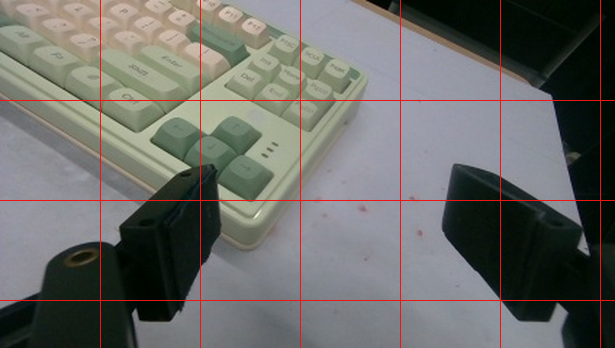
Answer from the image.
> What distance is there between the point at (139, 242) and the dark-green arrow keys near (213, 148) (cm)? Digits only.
8.4
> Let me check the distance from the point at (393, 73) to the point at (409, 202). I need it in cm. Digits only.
16.5
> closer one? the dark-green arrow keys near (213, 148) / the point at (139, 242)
point at (139, 242)
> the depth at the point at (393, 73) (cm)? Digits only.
31.2
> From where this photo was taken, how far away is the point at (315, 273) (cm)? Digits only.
15.0
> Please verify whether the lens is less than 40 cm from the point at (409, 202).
yes
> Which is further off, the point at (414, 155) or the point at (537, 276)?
point at (414, 155)
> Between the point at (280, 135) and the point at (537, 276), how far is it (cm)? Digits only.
12.7
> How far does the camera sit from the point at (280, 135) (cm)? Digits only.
17.0
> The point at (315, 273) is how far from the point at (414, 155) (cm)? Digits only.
12.7
